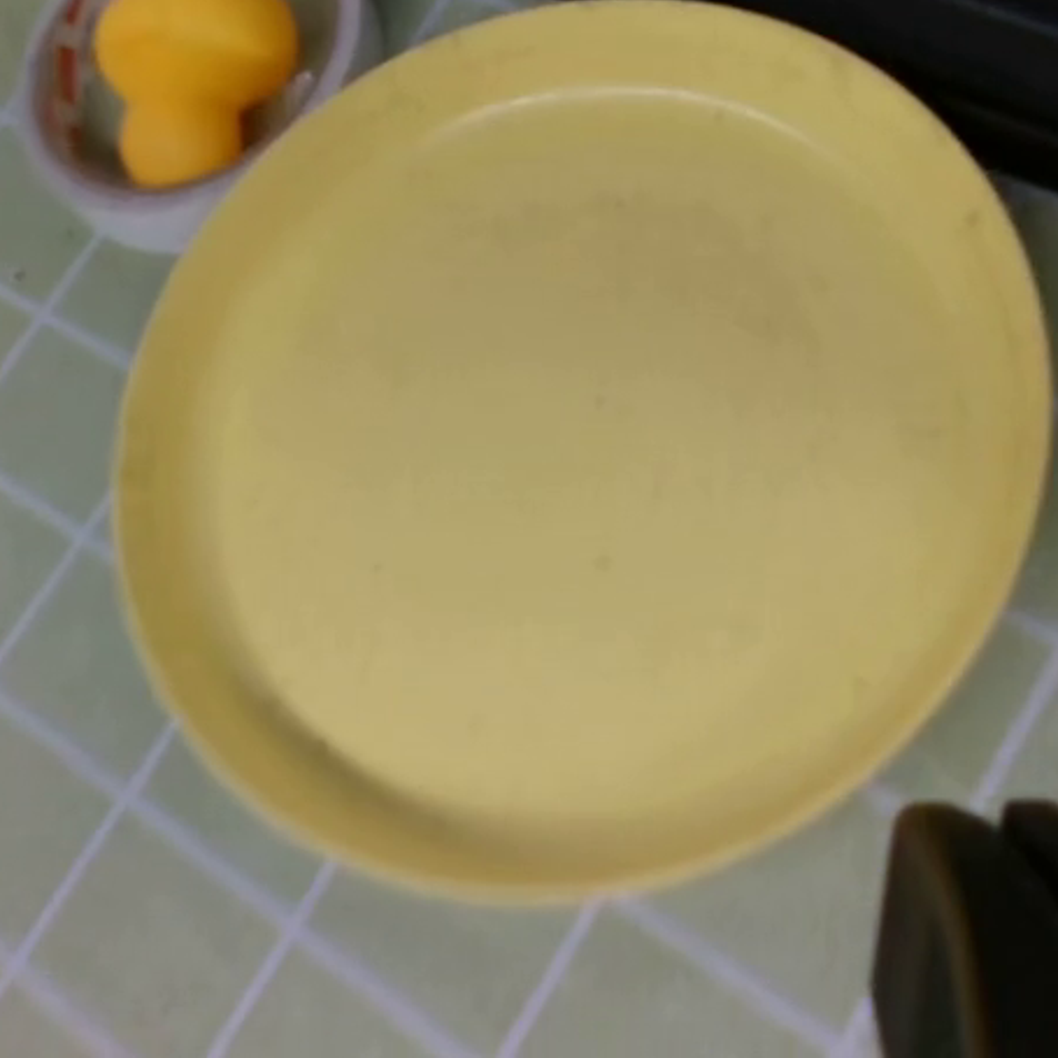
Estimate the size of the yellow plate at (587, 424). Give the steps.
Actual size: about 18.9 cm
Edges: (116, 523), (1044, 373)
Size in the image = sqrt((1044 - 116)^2 + (523 - 373)^2) = 940 px
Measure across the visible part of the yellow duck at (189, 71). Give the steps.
Actual size: about 4.5 cm
Edges: (118, 90), (296, 45)
Size in the image = sqrt((296 - 118)^2 + (90 - 45)^2) = 184 px
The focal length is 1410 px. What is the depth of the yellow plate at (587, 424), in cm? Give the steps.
Depth = focal length * actual size / size in the image = 1410 * 18.9 / 940 = 28.3 cm
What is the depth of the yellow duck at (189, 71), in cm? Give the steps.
Depth = focal length * actual size / size in the image = 1410 * 4.5 / 184 = 34.5 cm
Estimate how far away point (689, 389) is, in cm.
29.3
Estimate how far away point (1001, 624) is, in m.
0.259
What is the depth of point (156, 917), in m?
0.290
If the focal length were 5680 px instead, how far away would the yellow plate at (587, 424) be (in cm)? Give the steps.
Depth = focal length * actual size / size in the image = 5680 * 18.9 / 940 = 114.2 cm
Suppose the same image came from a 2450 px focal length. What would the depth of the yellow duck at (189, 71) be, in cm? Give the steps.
Depth = focal length * actual size / size in the image = 2450 * 4.5 / 184 = 59.9 cm
